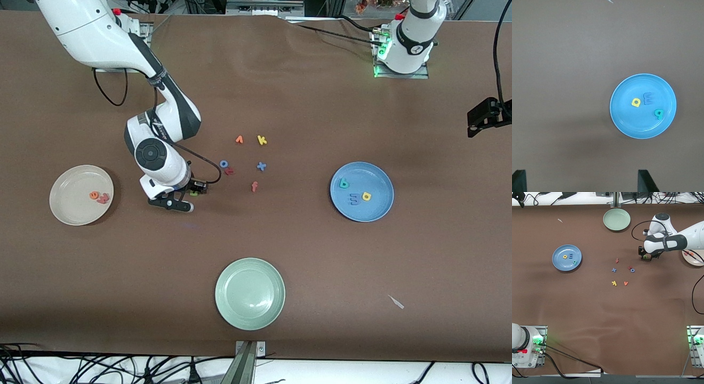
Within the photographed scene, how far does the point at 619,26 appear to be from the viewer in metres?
0.560

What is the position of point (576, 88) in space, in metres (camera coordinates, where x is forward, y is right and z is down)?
(0.572, -0.096, -0.023)

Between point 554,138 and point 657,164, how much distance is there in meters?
0.339

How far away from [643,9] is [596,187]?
57.0cm

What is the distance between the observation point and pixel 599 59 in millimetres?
567

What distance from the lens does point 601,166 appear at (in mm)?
603

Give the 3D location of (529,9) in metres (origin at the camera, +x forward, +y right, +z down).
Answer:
(0.538, -0.227, -0.251)

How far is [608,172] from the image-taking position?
0.606 metres

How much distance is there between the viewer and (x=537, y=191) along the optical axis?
1.967ft

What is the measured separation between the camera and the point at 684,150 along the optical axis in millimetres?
614

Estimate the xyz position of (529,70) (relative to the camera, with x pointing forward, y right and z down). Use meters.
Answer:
(0.557, -0.237, -0.078)

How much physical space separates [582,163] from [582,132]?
0.103m

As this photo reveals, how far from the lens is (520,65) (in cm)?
55.4

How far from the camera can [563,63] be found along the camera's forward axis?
56.2 centimetres

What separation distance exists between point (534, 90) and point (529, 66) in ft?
0.240

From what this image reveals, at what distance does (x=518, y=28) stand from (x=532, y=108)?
241 millimetres

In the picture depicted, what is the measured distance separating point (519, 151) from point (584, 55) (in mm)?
369

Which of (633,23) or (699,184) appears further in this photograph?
(699,184)

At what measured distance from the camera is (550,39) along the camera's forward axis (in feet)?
1.808

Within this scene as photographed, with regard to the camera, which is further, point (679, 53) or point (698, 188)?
point (698, 188)

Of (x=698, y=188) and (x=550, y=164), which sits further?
(x=698, y=188)
